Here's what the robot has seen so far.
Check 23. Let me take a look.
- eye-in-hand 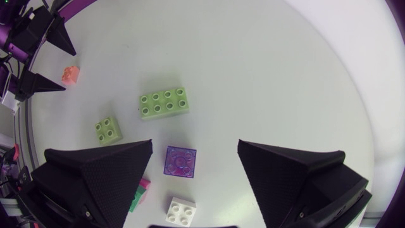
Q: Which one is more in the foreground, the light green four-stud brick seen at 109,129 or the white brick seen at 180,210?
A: The white brick
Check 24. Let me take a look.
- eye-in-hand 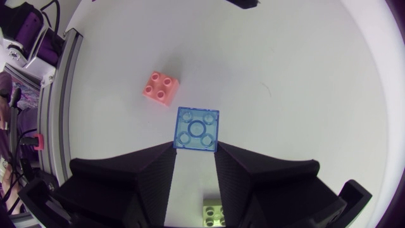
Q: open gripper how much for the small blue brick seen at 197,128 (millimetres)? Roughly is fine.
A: Approx. 30 mm
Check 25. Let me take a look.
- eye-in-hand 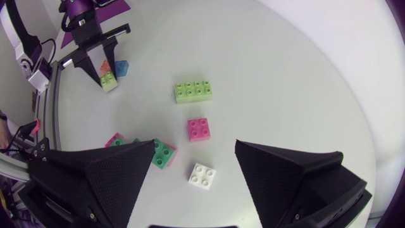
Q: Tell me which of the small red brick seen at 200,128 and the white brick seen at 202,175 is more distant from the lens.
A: The small red brick
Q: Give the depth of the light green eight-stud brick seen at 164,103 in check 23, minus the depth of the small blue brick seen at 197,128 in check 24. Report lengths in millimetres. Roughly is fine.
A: 80 mm
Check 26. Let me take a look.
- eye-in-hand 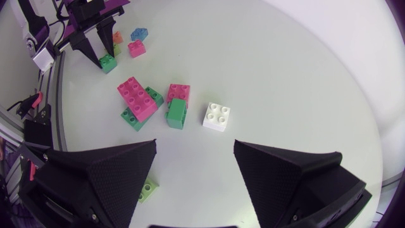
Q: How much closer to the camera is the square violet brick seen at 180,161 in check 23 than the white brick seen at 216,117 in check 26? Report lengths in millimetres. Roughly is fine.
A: 54 mm
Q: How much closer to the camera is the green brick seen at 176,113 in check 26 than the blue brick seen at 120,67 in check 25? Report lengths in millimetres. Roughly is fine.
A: 88 mm
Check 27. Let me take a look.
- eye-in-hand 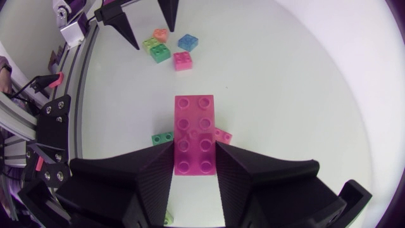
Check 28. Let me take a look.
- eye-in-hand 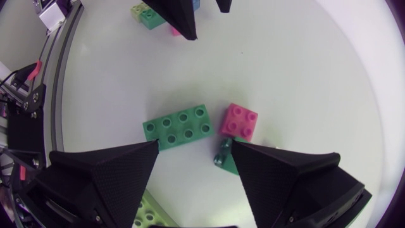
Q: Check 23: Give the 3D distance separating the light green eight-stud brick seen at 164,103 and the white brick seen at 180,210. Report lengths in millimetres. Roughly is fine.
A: Approx. 136 mm
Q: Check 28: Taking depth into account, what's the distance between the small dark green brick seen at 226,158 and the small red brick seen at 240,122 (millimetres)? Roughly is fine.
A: Approx. 40 mm
